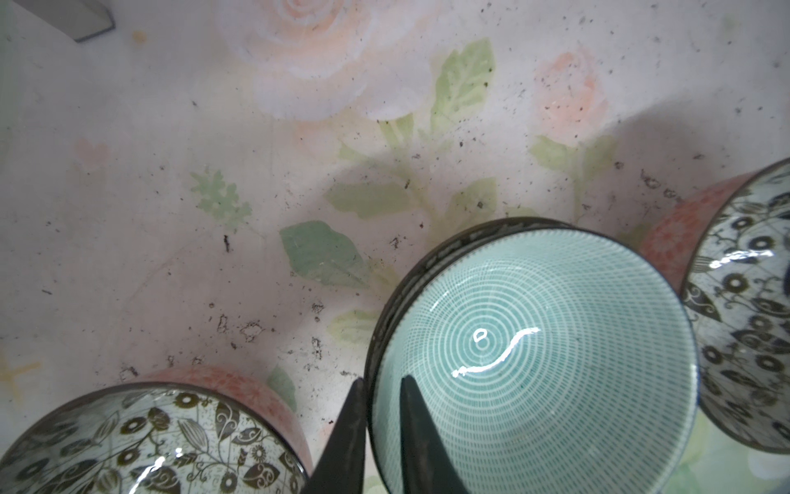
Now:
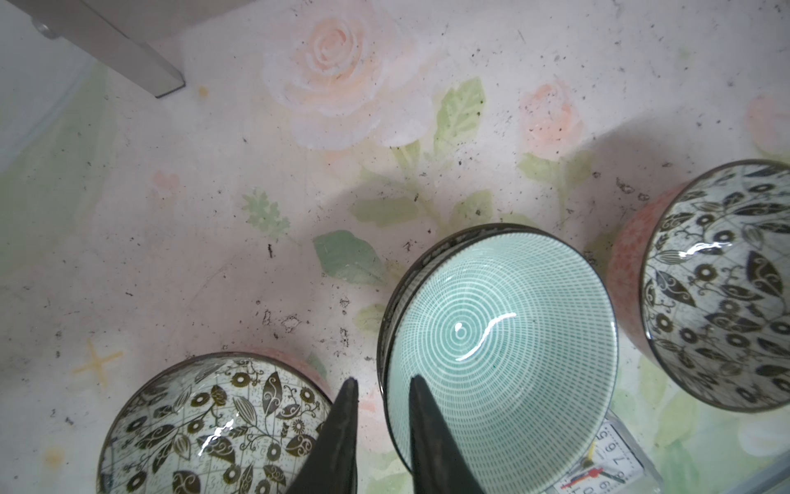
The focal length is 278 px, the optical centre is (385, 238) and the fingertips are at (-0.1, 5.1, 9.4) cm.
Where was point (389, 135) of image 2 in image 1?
[376, 106]
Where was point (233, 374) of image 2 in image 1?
[176, 394]
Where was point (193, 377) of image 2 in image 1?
[120, 402]
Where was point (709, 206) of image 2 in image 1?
[750, 207]
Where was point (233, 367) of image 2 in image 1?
[176, 386]
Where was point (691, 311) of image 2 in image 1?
[715, 326]
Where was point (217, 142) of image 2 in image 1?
[158, 104]
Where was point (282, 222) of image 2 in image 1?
[241, 209]
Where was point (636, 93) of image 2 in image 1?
[671, 69]
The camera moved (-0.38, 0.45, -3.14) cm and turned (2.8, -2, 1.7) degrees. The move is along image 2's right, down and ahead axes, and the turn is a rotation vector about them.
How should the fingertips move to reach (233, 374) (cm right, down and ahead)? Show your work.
Same point in image 1: (176, 394)
Lens distortion: small
Corrected for the turn = (176, 394) rotated by (-2.8, 2, -1.7) degrees = (190, 414)
Parallax in x = 190 − 233 = -43 px
Pixels from centre = 190 − 385 = -195 px
Depth = (focal length × move right − pixels from centre × move ahead) ÷ parallax = (278 × (-0.38) − (-195) × (-3.14)) ÷ (-43) = (-105.64 − 612.3) ÷ (-43) = -717.94 ÷ (-43) = 16.7 cm
Right of the camera ≈ -9.1 cm
Down from the camera ≈ 7.7 cm
From the fingertips = (right, down, depth) − fingertips = (-9.1, 7.7, 16.7) − (-0.1, 5.1, 9.4) = (-9.0, 2.6, 7.3) cm
Would the fingertips close on that exact spot? no
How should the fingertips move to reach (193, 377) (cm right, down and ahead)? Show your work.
Same point in image 1: (120, 402)
Lens distortion: small
Corrected for the turn = (120, 402) rotated by (-2.8, 2, -1.7) degrees = (135, 423)
Parallax in x = 135 − 193 = -58 px
Pixels from centre = 135 − 385 = -250 px
Depth = (focal length × move right − pixels from centre × move ahead) ÷ parallax = (278 × (-0.38) − (-250) × (-3.14)) ÷ (-58) = (-105.64 − 785) ÷ (-58) = -890.64 ÷ (-58) = 15.4 cm
Right of the camera ≈ -10.6 cm
Down from the camera ≈ 7.3 cm
From the fingertips = (right, down, depth) − fingertips = (-10.6, 7.3, 15.4) − (-0.1, 5.1, 9.4) = (-10.5, 2.2, 6.0) cm
Would the fingertips close on that exact spot? no
